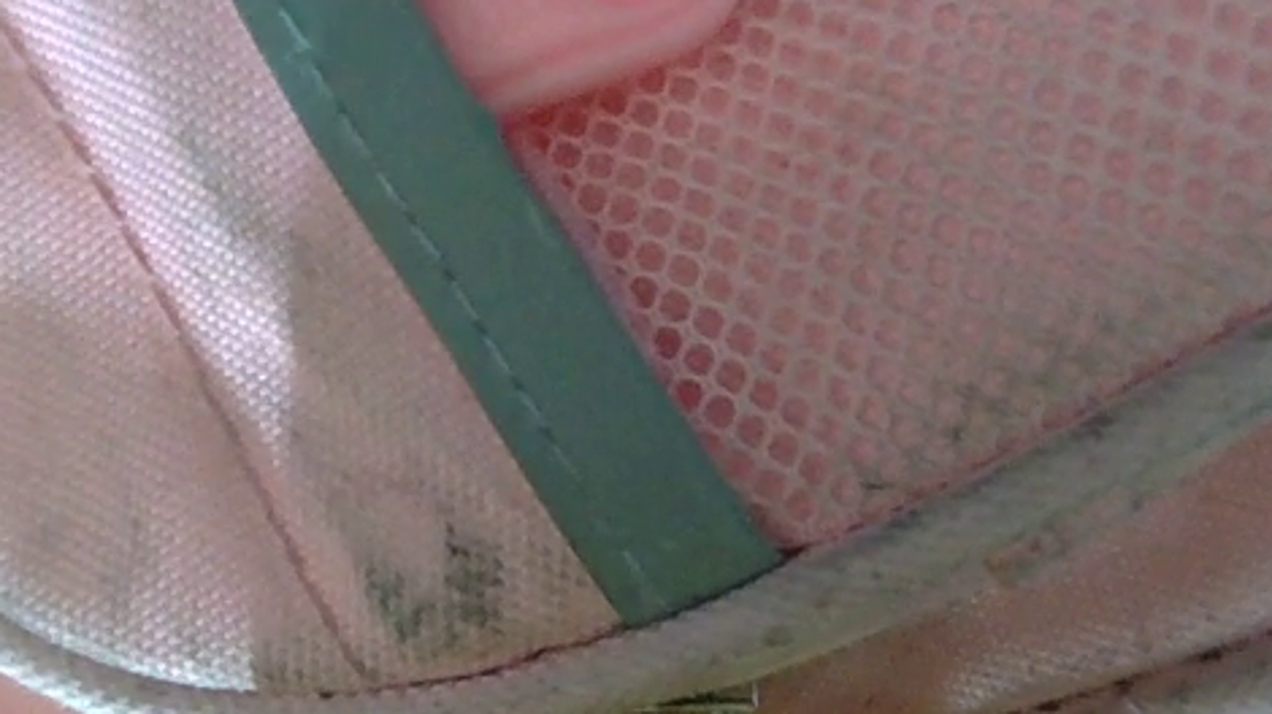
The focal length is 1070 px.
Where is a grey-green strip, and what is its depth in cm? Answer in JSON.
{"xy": [466, 236], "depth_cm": 6.7}
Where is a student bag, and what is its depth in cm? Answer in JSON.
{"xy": [1032, 187], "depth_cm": 6.3}
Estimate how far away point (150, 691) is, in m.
0.075
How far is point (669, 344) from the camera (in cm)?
7.0
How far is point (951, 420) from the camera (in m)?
0.066
